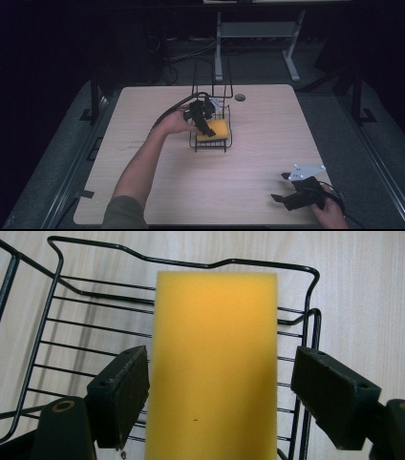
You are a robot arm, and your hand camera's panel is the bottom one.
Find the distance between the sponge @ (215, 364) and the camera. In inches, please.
About 4.4in from the camera.
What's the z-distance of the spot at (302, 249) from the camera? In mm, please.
Around 191mm.
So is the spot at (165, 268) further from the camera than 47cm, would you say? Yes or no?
No.
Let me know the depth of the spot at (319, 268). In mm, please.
188mm or so.
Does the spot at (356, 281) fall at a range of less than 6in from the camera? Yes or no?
No.
